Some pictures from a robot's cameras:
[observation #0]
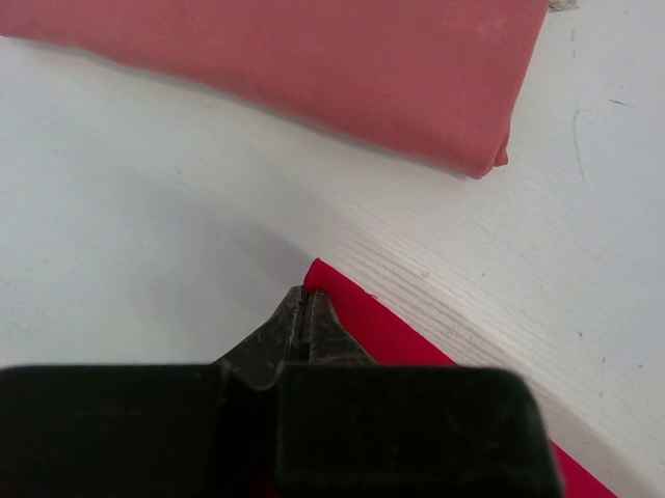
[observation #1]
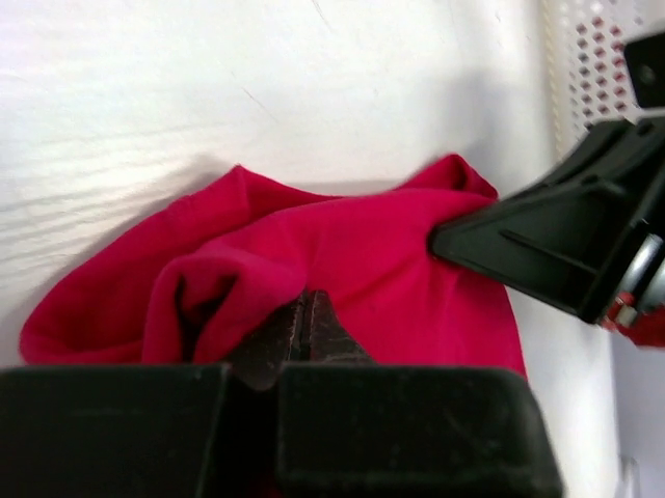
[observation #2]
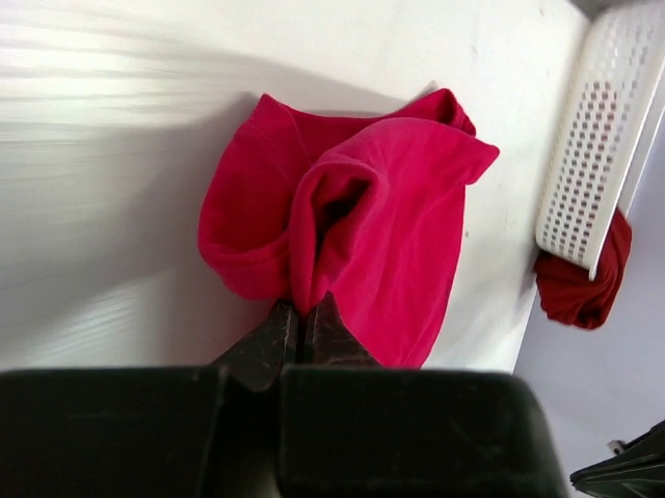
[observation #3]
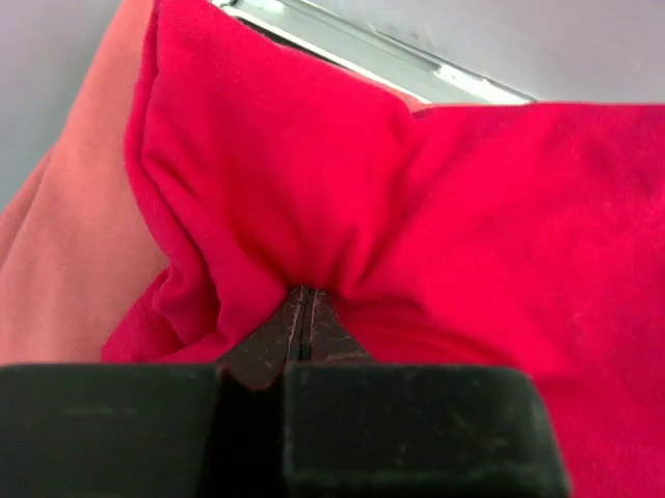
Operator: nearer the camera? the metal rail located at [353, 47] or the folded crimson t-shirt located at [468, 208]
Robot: The folded crimson t-shirt.
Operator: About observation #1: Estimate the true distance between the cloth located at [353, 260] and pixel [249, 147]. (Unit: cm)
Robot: Close to 6.2 centimetres.
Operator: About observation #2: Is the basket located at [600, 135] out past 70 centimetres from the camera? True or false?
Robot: False.
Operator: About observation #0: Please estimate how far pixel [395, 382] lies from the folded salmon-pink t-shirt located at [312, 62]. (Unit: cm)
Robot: About 18.4 centimetres, straight-line.
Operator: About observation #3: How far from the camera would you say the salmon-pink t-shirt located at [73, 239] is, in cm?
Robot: I'd estimate 16.5 centimetres.
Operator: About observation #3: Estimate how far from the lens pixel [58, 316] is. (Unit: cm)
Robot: 15.8 centimetres.
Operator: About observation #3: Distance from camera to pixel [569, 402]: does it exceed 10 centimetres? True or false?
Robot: True.
